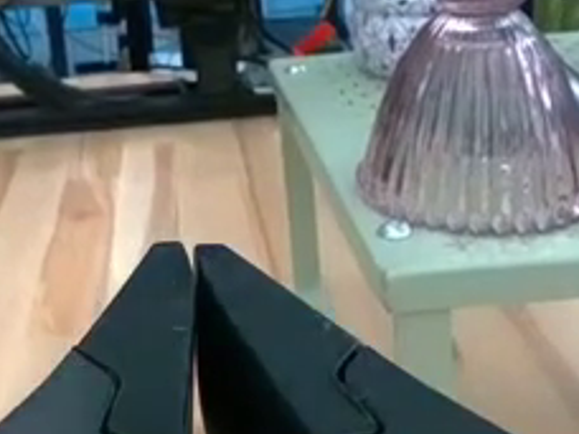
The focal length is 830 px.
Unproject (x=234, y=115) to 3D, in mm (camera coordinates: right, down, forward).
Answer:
(-52, -93, 753)

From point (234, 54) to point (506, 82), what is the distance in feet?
1.73

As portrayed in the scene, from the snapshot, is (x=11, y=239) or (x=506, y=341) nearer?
(x=506, y=341)

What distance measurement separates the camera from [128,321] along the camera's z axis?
8.0cm

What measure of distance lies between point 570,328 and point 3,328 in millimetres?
292

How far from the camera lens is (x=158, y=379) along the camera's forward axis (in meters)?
0.07

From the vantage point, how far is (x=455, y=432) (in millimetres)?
65

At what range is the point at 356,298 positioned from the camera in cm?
47.1

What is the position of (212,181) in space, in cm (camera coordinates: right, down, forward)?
(-6.0, -2.7, 62.1)

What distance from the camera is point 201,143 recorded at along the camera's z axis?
69.5 centimetres

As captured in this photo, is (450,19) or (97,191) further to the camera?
(97,191)

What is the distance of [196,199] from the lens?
0.59m

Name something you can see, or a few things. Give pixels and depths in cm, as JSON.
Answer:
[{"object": "pink holder", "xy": [476, 77], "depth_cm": 23.5}]

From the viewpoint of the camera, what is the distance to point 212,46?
736mm

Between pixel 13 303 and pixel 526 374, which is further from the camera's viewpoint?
pixel 13 303

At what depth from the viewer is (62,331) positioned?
442mm

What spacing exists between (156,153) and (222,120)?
0.09 meters
